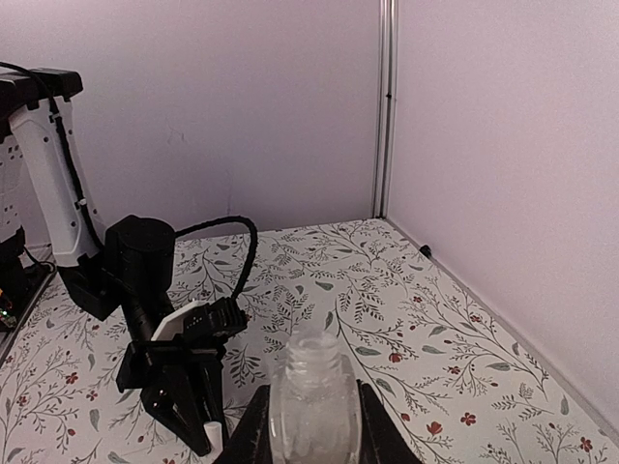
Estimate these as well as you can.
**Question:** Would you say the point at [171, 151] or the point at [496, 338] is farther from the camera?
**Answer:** the point at [171, 151]

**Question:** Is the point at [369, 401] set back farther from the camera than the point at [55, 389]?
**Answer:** no

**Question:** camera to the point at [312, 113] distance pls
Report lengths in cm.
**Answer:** 67.0 cm

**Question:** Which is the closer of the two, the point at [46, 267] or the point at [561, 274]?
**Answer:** the point at [561, 274]

